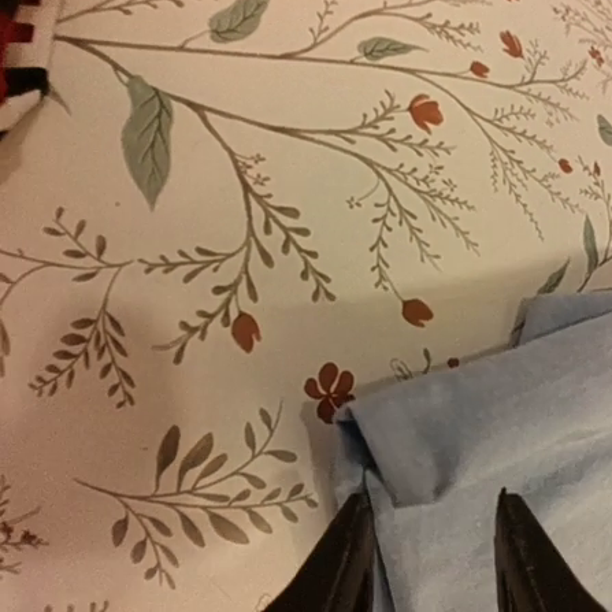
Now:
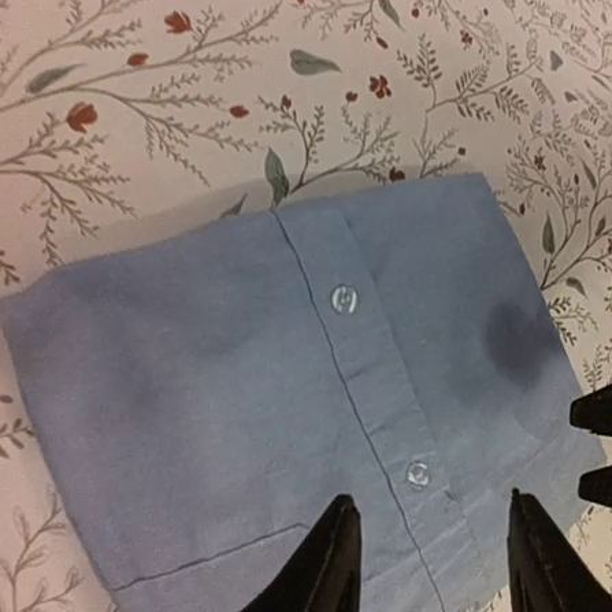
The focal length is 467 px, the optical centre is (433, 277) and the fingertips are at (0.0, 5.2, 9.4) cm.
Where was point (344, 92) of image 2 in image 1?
out of view
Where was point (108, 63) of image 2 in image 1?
[451, 60]
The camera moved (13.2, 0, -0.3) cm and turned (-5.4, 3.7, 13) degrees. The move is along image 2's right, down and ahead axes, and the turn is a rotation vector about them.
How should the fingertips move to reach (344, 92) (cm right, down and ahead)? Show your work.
In image 1: out of view, so can't triangulate
Depth by eye ≈ 25.3 cm
Right of the camera ≈ -5.2 cm
Down from the camera ≈ -10.7 cm
Offset = (right, down, depth) − fingertips = (-5.2, -10.7, 25.3) − (0.0, 5.2, 9.4) = (-5.2, -15.9, 15.9) cm
Between the fingers? no
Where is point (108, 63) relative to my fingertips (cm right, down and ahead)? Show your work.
In image 1: (451, 60)
Lens distortion: too large to triangulate
Depth by eye ≈ 17.3 cm
Right of the camera ≈ -15.8 cm
Down from the camera ≈ -10.4 cm
Offset = (right, down, depth) − fingertips = (-15.8, -10.4, 17.3) − (0.0, 5.2, 9.4) = (-15.8, -15.6, 7.9) cm
Between the fingers? no
